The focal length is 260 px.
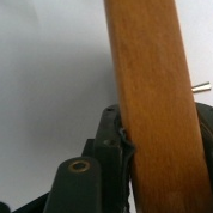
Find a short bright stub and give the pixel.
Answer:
[202,86]

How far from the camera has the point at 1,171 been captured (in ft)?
0.56

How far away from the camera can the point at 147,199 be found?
0.08 meters

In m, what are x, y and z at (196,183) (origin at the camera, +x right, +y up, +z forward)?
(0.028, -0.024, 0.078)

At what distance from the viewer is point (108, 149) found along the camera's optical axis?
0.08 meters

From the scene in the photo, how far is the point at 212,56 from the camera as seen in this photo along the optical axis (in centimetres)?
35.2

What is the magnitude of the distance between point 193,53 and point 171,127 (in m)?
0.28

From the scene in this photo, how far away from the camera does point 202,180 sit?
0.08 m

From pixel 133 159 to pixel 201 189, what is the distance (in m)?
0.02

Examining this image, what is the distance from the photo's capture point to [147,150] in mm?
81

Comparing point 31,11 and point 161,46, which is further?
point 31,11

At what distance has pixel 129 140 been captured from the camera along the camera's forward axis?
0.08 m

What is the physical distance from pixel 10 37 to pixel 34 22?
26 mm

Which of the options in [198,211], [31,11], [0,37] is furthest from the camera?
[31,11]

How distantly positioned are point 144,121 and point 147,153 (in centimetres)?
1.0

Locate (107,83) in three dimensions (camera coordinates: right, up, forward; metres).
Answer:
(0.001, 0.021, 0.237)

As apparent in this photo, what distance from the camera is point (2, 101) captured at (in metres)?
0.18

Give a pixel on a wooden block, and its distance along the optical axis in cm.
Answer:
(165, 164), 7.9 cm

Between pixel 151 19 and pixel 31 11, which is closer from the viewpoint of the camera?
pixel 151 19
